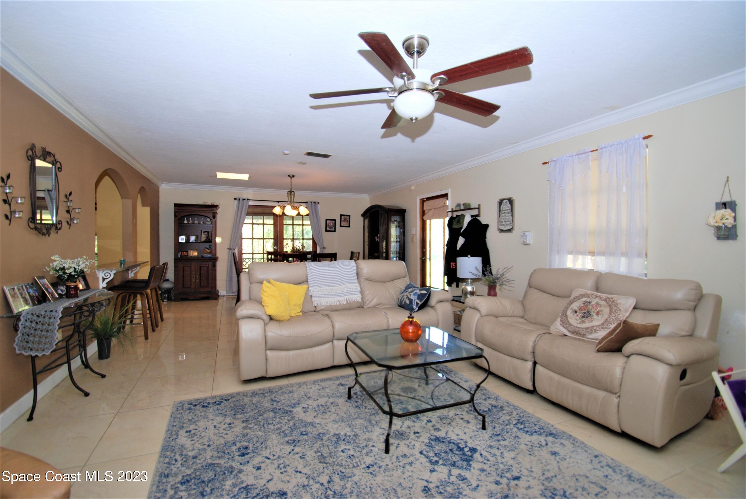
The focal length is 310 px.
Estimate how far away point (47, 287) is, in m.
2.451
